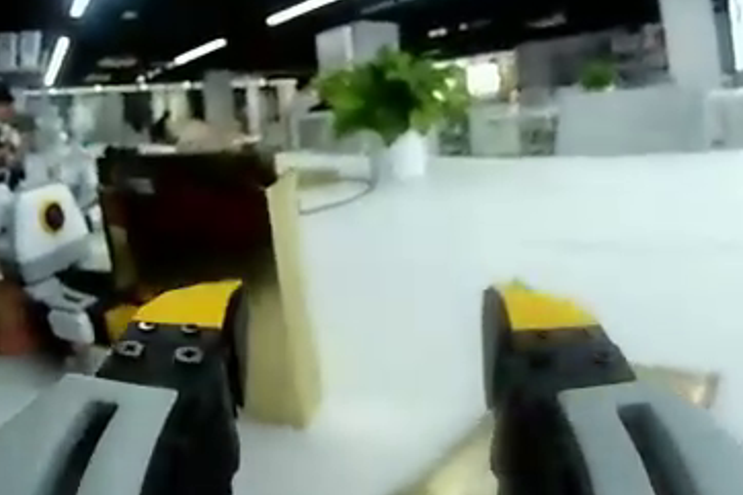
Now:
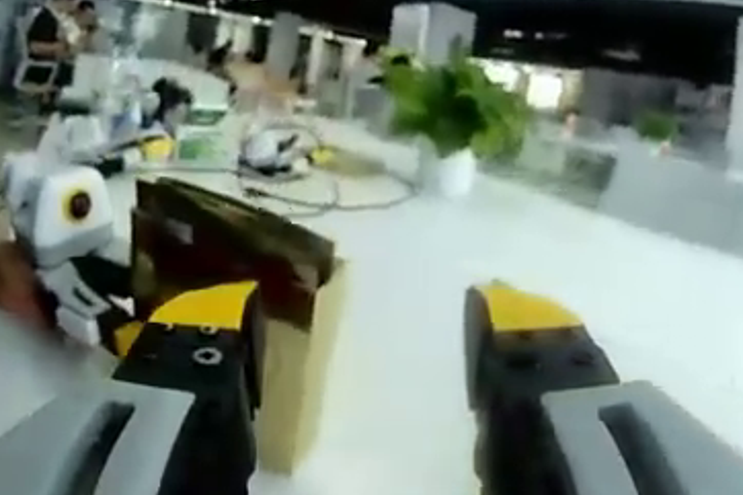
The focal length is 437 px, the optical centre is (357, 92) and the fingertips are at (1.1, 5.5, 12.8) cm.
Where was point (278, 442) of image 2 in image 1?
[281, 402]
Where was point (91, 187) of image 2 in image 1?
[62, 199]
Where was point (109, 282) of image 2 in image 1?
[94, 285]
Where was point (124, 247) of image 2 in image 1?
[102, 257]
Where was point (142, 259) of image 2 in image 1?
[116, 235]
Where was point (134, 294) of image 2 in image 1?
[118, 288]
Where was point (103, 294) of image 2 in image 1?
[90, 292]
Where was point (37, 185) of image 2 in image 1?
[12, 207]
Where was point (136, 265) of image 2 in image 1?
[114, 256]
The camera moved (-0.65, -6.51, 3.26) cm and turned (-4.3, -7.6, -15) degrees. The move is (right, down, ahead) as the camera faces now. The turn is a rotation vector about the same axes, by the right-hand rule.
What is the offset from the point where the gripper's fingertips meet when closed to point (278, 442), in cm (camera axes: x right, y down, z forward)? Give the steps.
Same point in image 1: (281, 402)
Lens distortion: too large to triangulate
Depth ~ 18.9 cm
Right of the camera ~ -4.6 cm
Down from the camera ~ 20.3 cm
From the fingertips = (right, down, depth) - fingertips = (-4.6, 20.3, 18.9) - (1.1, 5.5, 12.8) = (-5.7, 14.8, 6.1) cm
Would the fingertips close on that exact spot? no
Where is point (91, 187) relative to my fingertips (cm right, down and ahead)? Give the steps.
Same point in image 1: (62, 199)
Lens distortion: too large to triangulate
Depth ~ 27.0 cm
Right of the camera ~ -19.5 cm
Down from the camera ~ 7.0 cm
From the fingertips = (right, down, depth) - fingertips = (-19.5, 7.0, 27.0) - (1.1, 5.5, 12.8) = (-20.6, 1.5, 14.2) cm
Would the fingertips close on that exact spot? no
